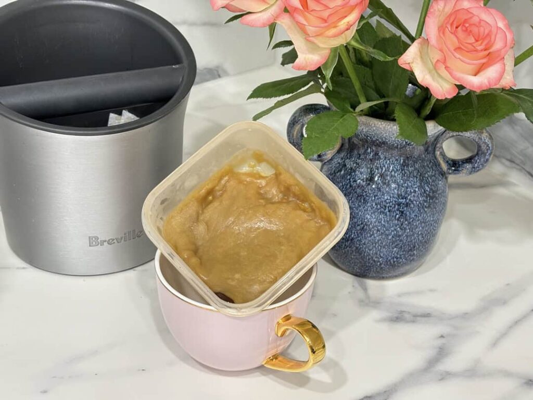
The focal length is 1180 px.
To grasp the gold mug handle seen at 309,339, the gripper must open about 33 mm.
Width-wise, the pink ceramic mug comes in at 104 mm.
The real width of the square plastic container is roughly 124 mm.
Looking through the camera, the pink ceramic mug is about 727 mm away.
